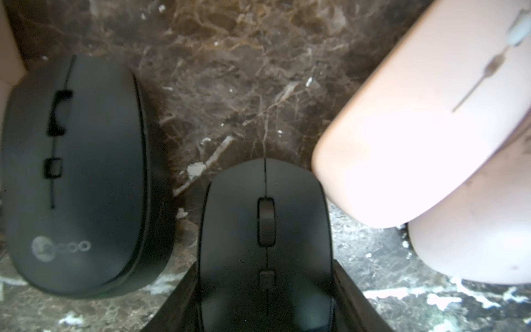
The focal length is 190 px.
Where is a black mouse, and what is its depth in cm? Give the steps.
Pixel: (266, 279)
Opposite edges: (198, 245), (331, 245)
Size in the image = 331 - 198 = 133 px
Actual size ≈ 5.3 cm
Distance from the camera = focal length · actual size / size in the image = 190 · 5.3 / 133 = 7.6 cm
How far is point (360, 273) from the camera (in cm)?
10.3
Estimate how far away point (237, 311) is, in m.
0.07
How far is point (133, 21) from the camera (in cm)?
8.4
